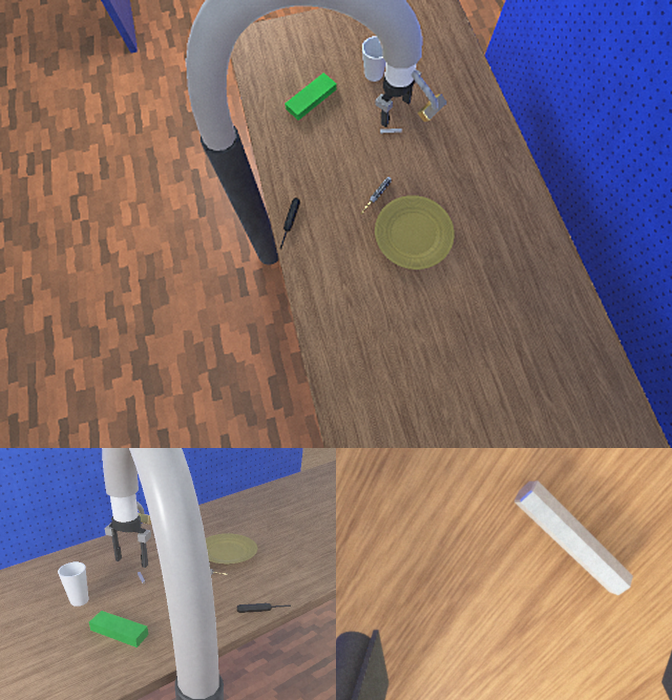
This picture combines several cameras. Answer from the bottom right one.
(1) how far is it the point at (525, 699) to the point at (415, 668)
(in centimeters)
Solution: 5.1
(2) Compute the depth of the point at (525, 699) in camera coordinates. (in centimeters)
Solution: 19.0
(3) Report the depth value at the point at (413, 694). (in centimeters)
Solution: 18.8
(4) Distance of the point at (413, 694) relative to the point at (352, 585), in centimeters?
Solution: 6.3
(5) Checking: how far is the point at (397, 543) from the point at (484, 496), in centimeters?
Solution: 3.5
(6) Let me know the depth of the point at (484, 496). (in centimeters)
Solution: 13.7
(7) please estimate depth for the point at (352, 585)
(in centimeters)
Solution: 15.5
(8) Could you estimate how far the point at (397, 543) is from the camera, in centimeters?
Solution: 14.6
